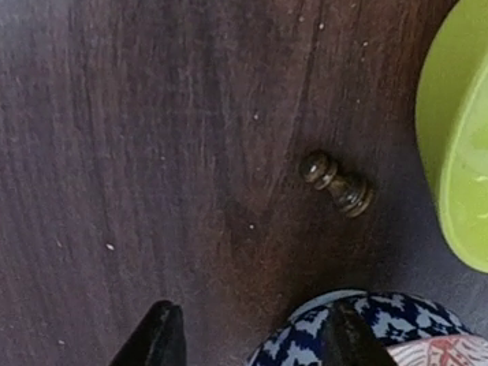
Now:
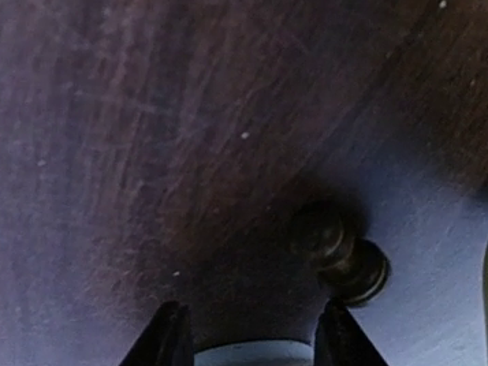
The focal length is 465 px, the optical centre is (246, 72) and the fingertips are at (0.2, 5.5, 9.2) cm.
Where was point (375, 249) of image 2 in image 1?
[356, 172]
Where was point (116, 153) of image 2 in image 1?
[198, 142]
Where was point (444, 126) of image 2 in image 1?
[362, 87]
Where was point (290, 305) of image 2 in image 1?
[336, 247]
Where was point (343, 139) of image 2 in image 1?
[307, 108]
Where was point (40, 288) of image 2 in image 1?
[171, 263]
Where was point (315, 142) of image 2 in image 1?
[292, 113]
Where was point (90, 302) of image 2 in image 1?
[205, 269]
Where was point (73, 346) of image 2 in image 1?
[199, 327]
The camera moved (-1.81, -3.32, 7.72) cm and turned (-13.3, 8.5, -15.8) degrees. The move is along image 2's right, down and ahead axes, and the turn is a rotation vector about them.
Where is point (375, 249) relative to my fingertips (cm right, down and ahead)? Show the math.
Same point in image 1: (356, 172)
Lens distortion: significant, but it mostly cancels in the depth
With the camera's turn undone = (356, 172) rotated by (13.3, -8.5, 15.8) degrees = (268, 78)
Parallax in y = 78 - 249 = -171 px
Pixels from centre = 78 - 72 = 6 px
Depth = (focal length * move down - pixels from centre * move ahead) / parallax = (465 * (-3.32) - 6 * 7.72) / (-171) = (-1543.8 - 46.32) / (-171) = -1590.12 / (-171) = 9.3 cm
Right of the camera ≈ 2.8 cm
Down from the camera ≈ 3.8 cm
From the fingertips = (right, down, depth) - fingertips = (2.8, 3.8, 9.3) - (0.2, 5.5, 9.2) = (2.6, -1.7, 0.1) cm
Between the fingers? maybe
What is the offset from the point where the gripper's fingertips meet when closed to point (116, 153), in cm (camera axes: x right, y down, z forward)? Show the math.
Same point in image 1: (198, 142)
Lens distortion: small
With the camera's turn undone = (198, 142) rotated by (13.3, -8.5, 15.8) degrees = (125, 9)
Parallax in y = 9 - 153 = -144 px
Pixels from centre = 9 - 72 = -63 px
Depth = (focal length * move down - pixels from centre * move ahead) / parallax = (465 * (-3.32) - (-63) * 7.72) / (-144) = (-1543.8 - (-486.36)) / (-144) = -1057.44 / (-144) = 7.3 cm
Right of the camera = (x - centre x) * depth / focal length = (116 - 246) * 7.3 / 465 = -2.0 cm
Down from the camera = (y - centre y) * depth / focal length = (153 - 72) * 7.3 / 465 = 1.3 cm
From the fingertips = (right, down, depth) - fingertips = (-2.0, 1.3, 7.3) - (0.2, 5.5, 9.2) = (-2.2, -4.2, -1.9) cm
Between the fingers? no
